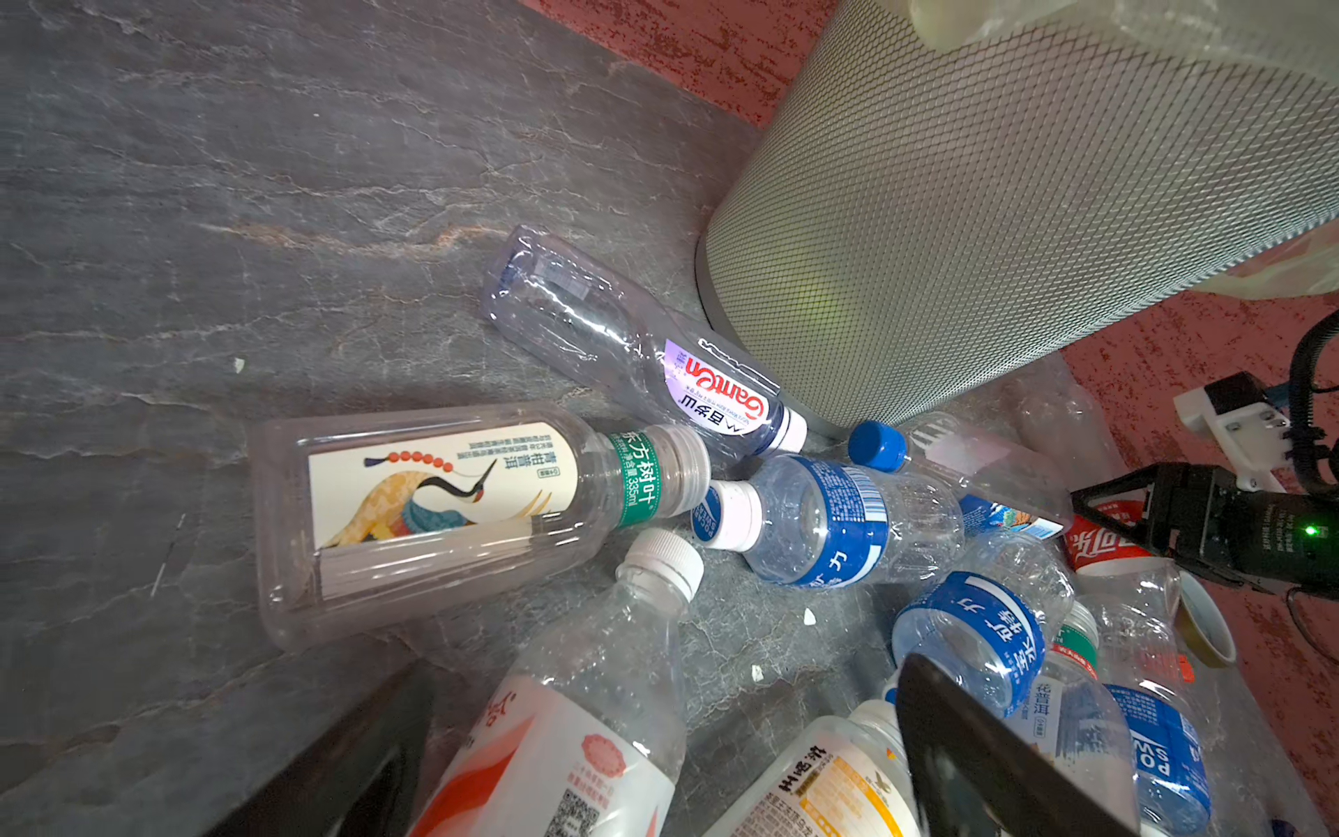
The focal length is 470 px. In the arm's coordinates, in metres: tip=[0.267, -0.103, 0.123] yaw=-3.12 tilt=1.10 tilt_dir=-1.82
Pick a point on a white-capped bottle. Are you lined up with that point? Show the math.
White-capped bottle: at (569, 759)
Where the gripper would land if it went straight down: (569, 703)
Gap right in the image: about 0.001 m
Gap up in the image: about -0.013 m
Image right, in the arm's axes = (cos(yaw), sin(yaw)) = (cos(-3.12), sin(-3.12)) = (-1.000, -0.022)
Image up, in the arm's axes = (-sin(yaw), cos(yaw)) = (0.022, -1.000)
Move = gap right * image right + gap up * image up = 0.001 * (-1.000, -0.022) + (-0.013) * (0.022, -1.000) = (-0.001, 0.013) m
Goal = tip + move = (0.267, -0.103) + (-0.001, 0.013) = (0.266, -0.090) m
Length of the move = sqrt((-0.001)^2 + 0.013^2) = 0.013 m
Lined up (within 0.02 m)? 0.013 < 0.02, so yes
